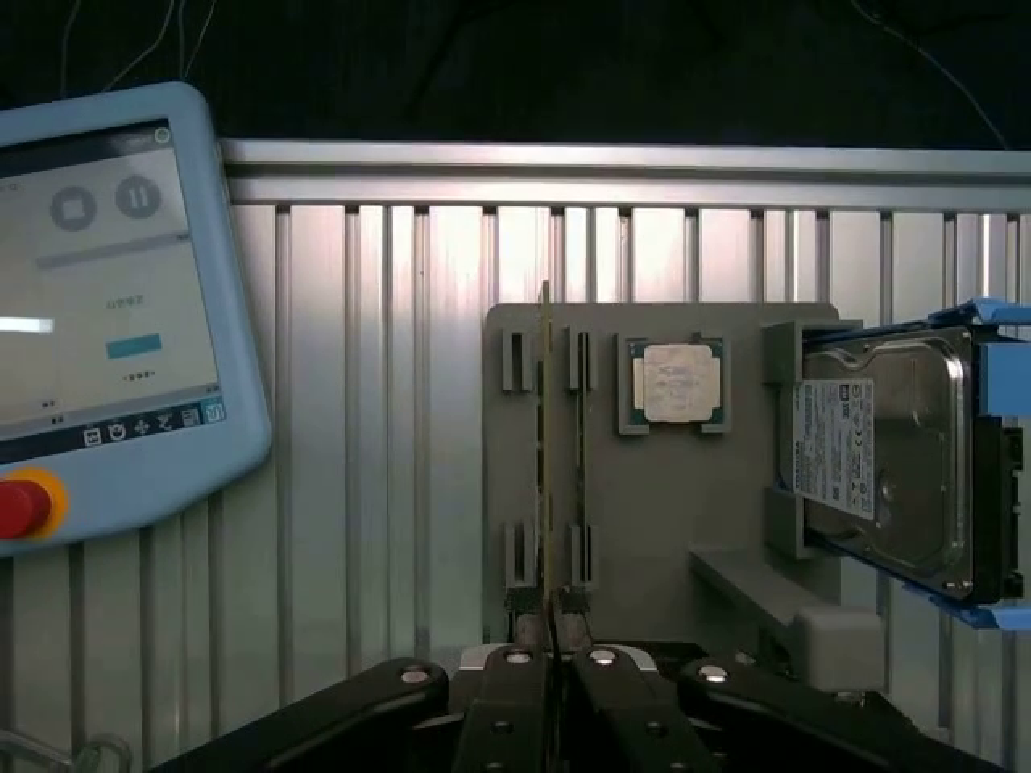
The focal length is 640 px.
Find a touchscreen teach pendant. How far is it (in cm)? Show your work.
Pixel: (97, 289)
Opposite edges: (70, 100), (141, 526)
Span in pixels = sqrt((141 - 70)**2 + (526 - 100)**2) = 432 px
Physical span ~ 22.7 cm
Distance from the camera = focal length * physical span / span in pixels = 640 * 22.7 / 432 = 33.6 cm
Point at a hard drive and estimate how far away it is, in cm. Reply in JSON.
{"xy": [886, 450], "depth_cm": 26.4}
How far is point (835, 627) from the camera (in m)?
0.23
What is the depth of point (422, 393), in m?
0.37
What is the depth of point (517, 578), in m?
0.35
